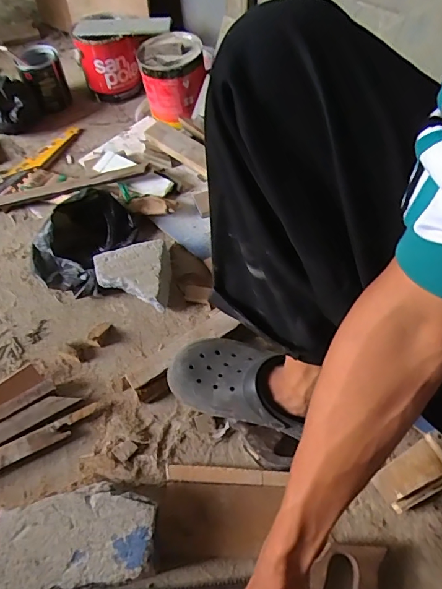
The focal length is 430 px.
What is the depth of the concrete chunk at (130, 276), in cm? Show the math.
Edges: (95, 275), (171, 275)
Physical size ≈ 13.9 cm
Apparent size = 171 - 95 = 76 px
Distance from the camera = focal length * physical size / apparent size = 430 * 13.9 / 76 = 78.6 cm
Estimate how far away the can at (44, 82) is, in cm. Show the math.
Edges: (32, 45), (54, 112)
Physical size ≈ 17.7 cm
Apparent size = sqrt((54 - 32)^2 + (112 - 45)^2) = 71 px
Distance from the camera = focal length * physical size / apparent size = 430 * 17.7 / 71 = 107.2 cm
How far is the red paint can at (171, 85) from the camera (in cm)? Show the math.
Edges: (176, 31), (176, 128)
Physical size ≈ 23.2 cm
Apparent size = 128 - 31 = 97 px
Distance from the camera = focal length * physical size / apparent size = 430 * 23.2 / 97 = 102.8 cm
